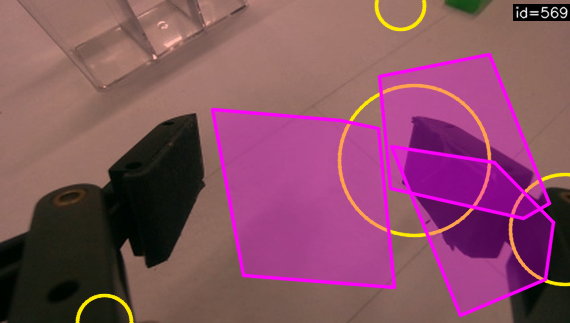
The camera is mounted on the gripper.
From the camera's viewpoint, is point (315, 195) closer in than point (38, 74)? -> Yep
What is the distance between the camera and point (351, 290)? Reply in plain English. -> The depth of point (351, 290) is 12.1 centimetres.
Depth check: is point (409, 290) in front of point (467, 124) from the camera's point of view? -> Yep
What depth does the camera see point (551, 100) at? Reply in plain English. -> Point (551, 100) has a depth from the camera of 15.9 centimetres.
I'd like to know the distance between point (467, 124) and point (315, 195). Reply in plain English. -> Point (467, 124) and point (315, 195) are 9.2 centimetres apart.
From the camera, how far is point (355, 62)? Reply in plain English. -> Point (355, 62) has a depth from the camera of 18.6 centimetres.
